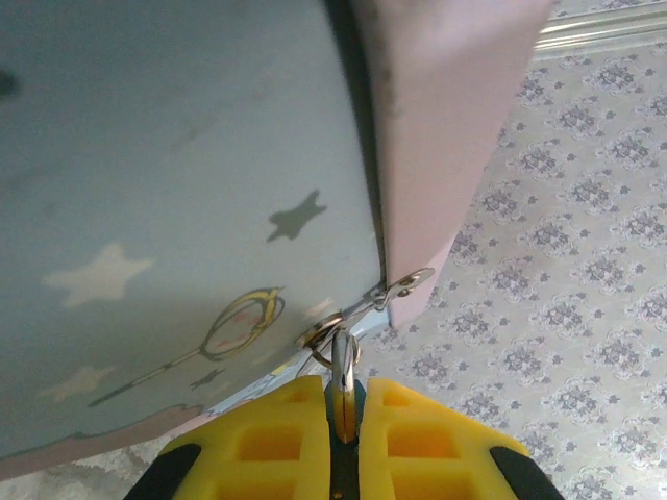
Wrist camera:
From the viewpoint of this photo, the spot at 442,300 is 0.60 m away.
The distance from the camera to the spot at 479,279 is 0.60 m.
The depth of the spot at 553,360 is 0.57 m.
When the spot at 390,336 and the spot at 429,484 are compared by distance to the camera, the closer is the spot at 429,484.
